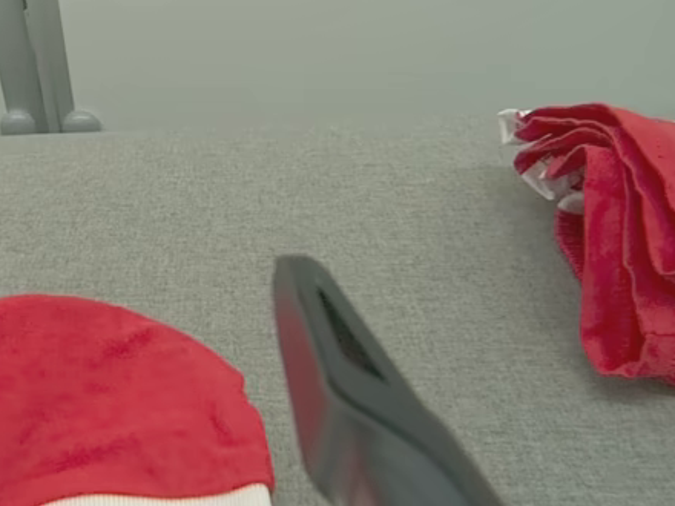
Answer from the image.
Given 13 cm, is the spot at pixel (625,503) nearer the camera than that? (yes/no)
no

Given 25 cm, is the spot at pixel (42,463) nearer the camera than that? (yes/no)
yes

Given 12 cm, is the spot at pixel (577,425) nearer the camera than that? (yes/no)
no

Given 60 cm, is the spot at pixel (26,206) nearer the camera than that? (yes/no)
yes

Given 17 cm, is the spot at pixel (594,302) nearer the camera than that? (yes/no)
no

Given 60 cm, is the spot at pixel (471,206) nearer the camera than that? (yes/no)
yes

